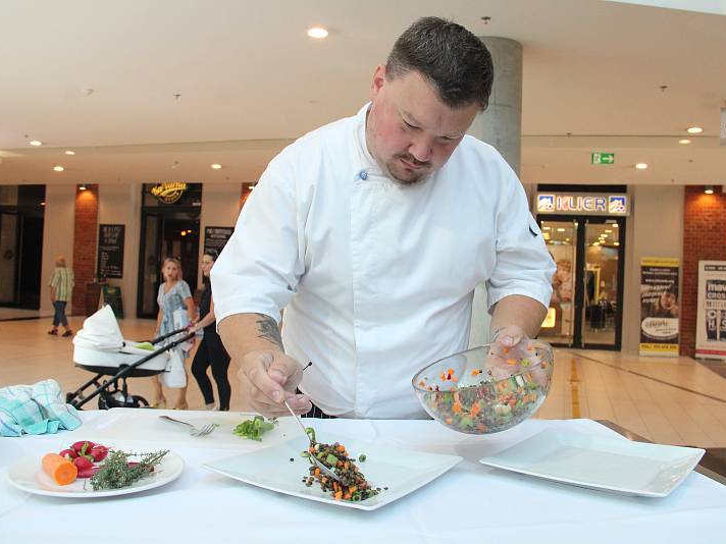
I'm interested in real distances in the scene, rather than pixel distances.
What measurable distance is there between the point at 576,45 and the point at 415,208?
428 cm

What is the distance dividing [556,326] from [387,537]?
12153 mm

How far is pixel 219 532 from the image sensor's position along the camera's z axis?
2.82 ft

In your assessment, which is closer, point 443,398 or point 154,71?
point 443,398

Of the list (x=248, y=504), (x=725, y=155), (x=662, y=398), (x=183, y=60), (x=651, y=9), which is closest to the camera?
(x=248, y=504)

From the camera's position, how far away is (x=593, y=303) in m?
12.4

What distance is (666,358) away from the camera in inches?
452

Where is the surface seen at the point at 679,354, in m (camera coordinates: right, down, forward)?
(5.85, 1.52, 12.12)

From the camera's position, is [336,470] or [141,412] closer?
[336,470]

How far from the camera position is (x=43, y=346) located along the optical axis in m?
9.54

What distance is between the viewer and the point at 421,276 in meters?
1.47

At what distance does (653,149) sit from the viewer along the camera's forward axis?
338 inches

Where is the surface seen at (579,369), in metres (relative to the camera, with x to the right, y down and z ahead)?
(3.06, 1.38, 9.30)

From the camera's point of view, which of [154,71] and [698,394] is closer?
[154,71]

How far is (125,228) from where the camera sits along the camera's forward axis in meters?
15.5

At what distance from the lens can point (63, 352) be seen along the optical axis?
8996 mm

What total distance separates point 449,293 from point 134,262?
49.4ft

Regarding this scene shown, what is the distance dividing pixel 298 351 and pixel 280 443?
426 mm

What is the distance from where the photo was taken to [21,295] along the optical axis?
1697 centimetres

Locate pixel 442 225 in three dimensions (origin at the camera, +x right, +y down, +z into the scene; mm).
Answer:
(179, -105, 1494)

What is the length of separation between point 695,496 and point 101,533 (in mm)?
878

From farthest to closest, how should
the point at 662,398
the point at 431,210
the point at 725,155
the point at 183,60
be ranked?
the point at 725,155 → the point at 662,398 → the point at 183,60 → the point at 431,210

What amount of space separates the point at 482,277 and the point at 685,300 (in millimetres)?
11977
